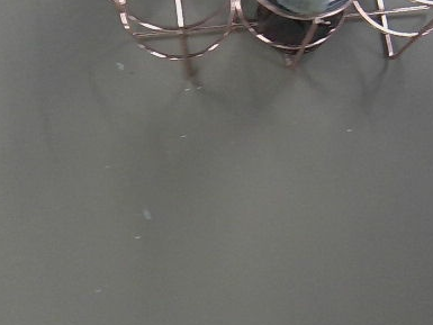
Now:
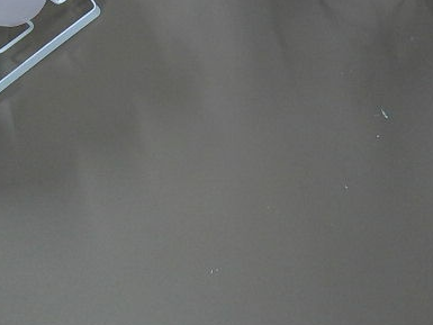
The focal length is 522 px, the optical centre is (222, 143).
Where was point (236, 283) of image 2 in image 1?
out of view
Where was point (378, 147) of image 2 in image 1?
[135, 251]
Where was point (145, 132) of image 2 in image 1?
out of view
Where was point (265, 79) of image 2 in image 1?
[24, 167]
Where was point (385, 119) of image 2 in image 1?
[145, 221]
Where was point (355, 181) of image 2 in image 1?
[107, 286]
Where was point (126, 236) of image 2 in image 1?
out of view
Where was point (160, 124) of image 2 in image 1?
out of view
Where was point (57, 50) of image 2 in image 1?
out of view
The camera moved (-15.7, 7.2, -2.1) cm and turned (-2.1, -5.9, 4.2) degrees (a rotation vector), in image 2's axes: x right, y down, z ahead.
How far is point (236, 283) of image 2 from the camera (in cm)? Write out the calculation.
In image 1: out of view, so can't triangulate
Estimated depth ≈ 45.2 cm
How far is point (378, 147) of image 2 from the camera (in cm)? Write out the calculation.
In image 1: (135, 251)
Lens distortion: small
With the camera's turn undone = (135, 251) rotated by (2.1, 5.9, -4.2) degrees = (197, 234)
Shift in x = 197 − 378 = -181 px
Pixels from centre = 197 − 222 = -25 px
Depth = (focal length × move right − pixels from centre × move ahead) ÷ shift = (522 × (-15.7) − (-25) × (-2.1)) ÷ (-181) = (-8195.4 − 52.5) ÷ (-181) = -8247.9 ÷ (-181) = 45.6 cm
